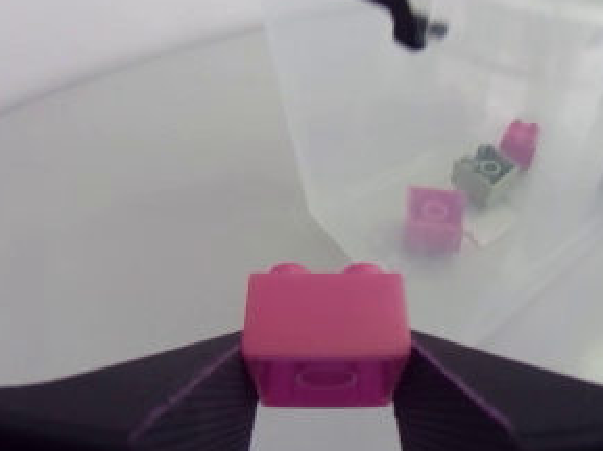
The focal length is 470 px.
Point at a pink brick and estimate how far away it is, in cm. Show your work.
Position in the image: (328, 320)
Opposite edges: (243, 336), (409, 336)
Apparent span = 409 - 243 = 166 px
Actual span: about 3.3 cm
Depth = focal length * actual span / apparent span = 470 * 3.3 / 166 = 9.3 cm
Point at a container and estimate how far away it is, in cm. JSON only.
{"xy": [472, 17], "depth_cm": 8.9}
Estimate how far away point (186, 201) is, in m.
0.310
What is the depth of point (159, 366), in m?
0.068
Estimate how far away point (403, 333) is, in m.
0.089
